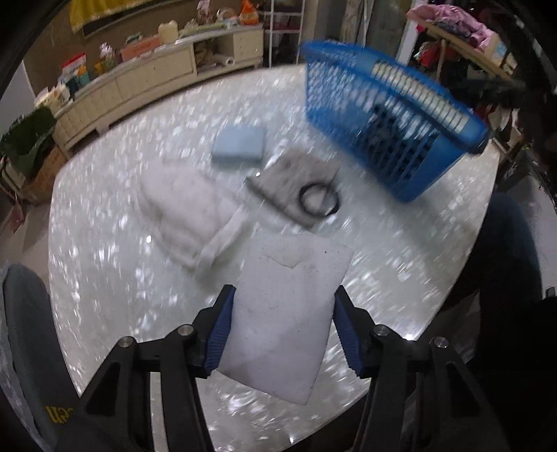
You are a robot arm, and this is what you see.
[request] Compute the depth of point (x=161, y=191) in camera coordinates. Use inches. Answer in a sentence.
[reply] The camera is 7.9 inches from point (x=161, y=191).
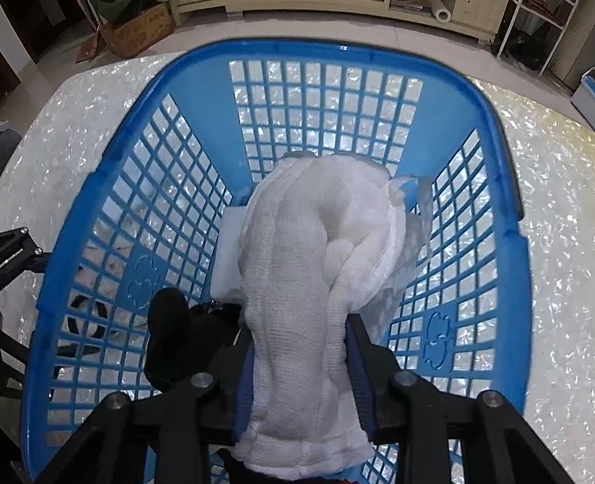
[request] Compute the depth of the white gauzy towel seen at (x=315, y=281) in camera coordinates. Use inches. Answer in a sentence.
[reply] The camera is 4.1 inches from the white gauzy towel seen at (x=315, y=281).
